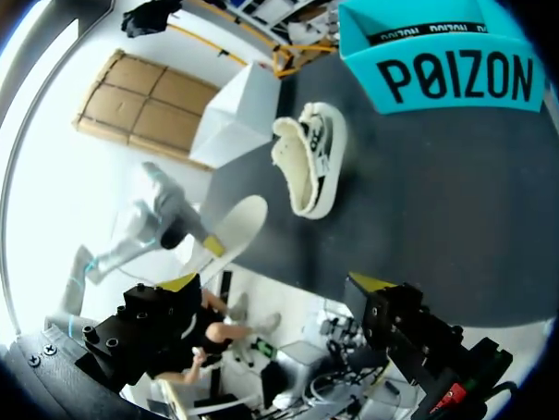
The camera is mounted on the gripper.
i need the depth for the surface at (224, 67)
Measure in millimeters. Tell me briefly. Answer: The surface at (224, 67) lies at roughly 1644 millimeters from the camera.
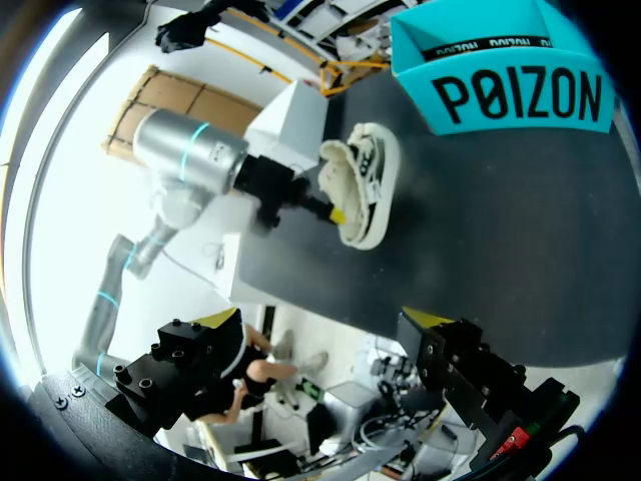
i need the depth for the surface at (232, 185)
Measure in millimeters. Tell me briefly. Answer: The surface at (232, 185) lies at roughly 289 millimeters from the camera.
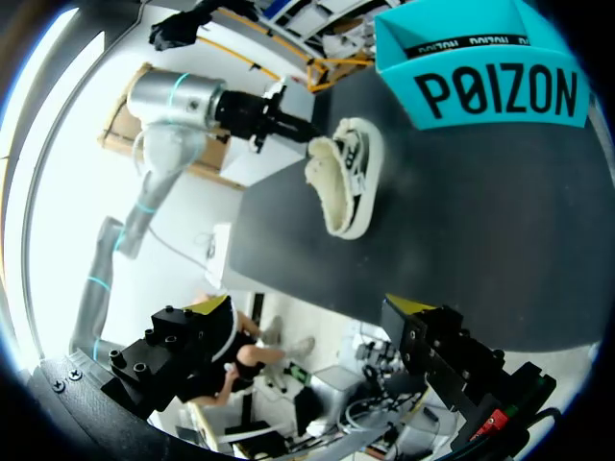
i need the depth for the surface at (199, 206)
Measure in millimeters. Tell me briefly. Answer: The surface at (199, 206) lies at roughly 1483 millimeters from the camera.
